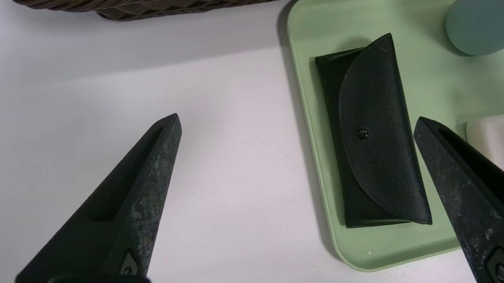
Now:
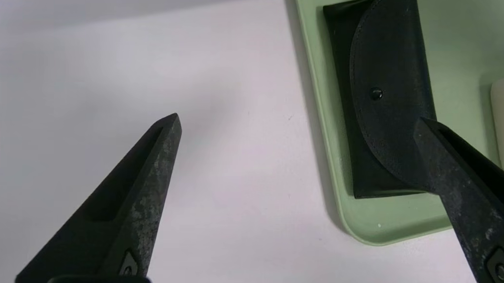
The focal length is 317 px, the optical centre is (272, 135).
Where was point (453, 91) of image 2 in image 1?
hidden
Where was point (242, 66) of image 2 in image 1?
[245, 109]
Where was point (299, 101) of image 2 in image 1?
[295, 139]
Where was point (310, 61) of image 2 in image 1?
[304, 104]
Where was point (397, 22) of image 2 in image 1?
[378, 72]
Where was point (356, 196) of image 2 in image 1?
[347, 226]
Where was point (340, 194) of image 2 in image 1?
[334, 224]
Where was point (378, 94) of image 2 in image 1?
[364, 134]
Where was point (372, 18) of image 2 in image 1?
[357, 69]
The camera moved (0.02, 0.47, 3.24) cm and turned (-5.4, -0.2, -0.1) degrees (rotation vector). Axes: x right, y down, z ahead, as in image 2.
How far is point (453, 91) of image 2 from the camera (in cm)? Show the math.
In image 1: hidden, so can't triangulate
Depth by eye ≈ 28.1 cm
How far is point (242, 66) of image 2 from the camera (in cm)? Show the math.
In image 1: (245, 109)
Lens distortion: small
With the camera's turn undone = (245, 109) rotated by (5.4, 0.2, 0.1) degrees = (246, 79)
Disparity in y = 79 − 66 = 13 px
Pixels from centre = 79 − 135 = -56 px
Depth = (focal length × move down − pixels from centre × move ahead) / disparity = (317 × 0.47 − (-56) × 3.24) / 13 = (148.99 − (-181.44)) / 13 = 330.43 / 13 = 25.4 cm
